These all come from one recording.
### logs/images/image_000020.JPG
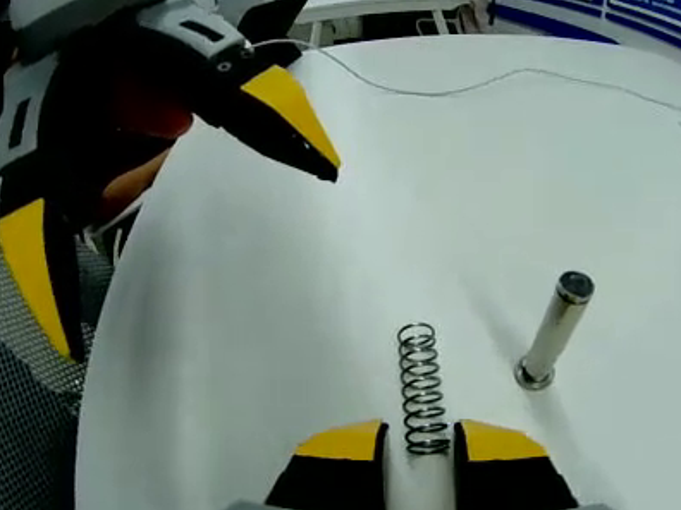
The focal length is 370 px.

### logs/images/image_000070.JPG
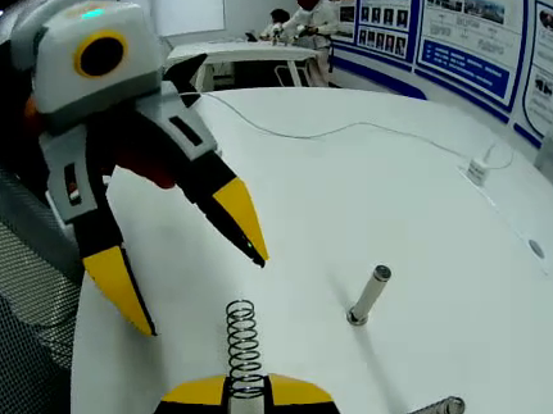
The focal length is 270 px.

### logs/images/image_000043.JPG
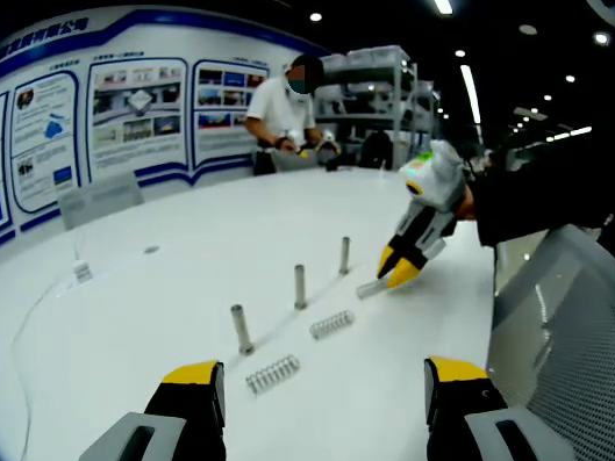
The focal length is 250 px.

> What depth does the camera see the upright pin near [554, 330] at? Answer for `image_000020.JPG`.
About 9.7 centimeters.
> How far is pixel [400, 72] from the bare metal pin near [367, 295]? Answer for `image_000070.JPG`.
approx 316.6 centimeters
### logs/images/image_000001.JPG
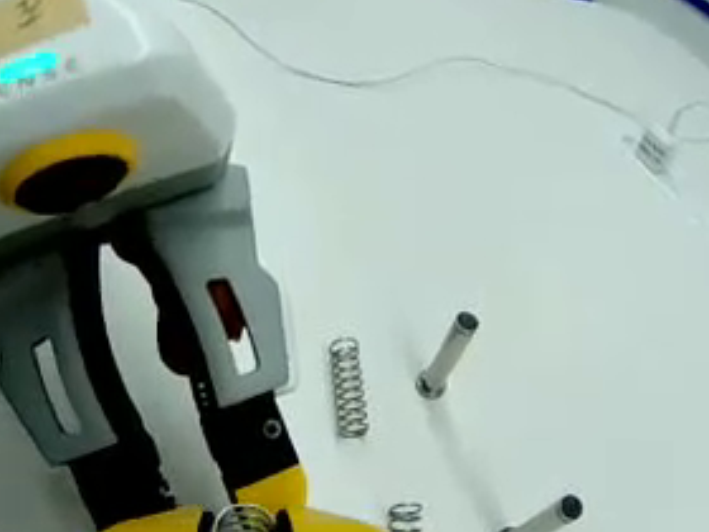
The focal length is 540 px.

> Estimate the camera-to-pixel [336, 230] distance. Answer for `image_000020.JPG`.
About 21.1 centimeters.
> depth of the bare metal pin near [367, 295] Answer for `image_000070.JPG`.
Depth: 16.6 centimeters.
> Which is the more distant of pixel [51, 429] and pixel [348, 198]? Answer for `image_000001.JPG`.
Pixel [348, 198] is more distant.
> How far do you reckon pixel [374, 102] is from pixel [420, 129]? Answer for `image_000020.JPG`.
The distance is about 8.9 centimeters.
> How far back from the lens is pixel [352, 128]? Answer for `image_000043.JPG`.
It's about 302.4 centimeters away.
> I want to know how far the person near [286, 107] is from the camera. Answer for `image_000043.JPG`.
It's roughly 147.1 centimeters from the lens.
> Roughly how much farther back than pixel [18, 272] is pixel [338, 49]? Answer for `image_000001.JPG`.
Approximately 42.7 centimeters.
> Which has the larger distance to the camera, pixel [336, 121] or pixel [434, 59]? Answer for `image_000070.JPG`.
Farther: pixel [434, 59]
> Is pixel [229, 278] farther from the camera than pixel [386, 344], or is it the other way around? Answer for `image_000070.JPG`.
Pixel [229, 278], I'd say.
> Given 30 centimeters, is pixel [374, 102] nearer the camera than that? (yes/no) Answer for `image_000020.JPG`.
no
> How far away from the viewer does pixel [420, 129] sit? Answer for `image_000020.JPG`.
Depth: 29.1 centimeters.
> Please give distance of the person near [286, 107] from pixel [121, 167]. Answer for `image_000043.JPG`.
Straight line: 142.9 centimeters.
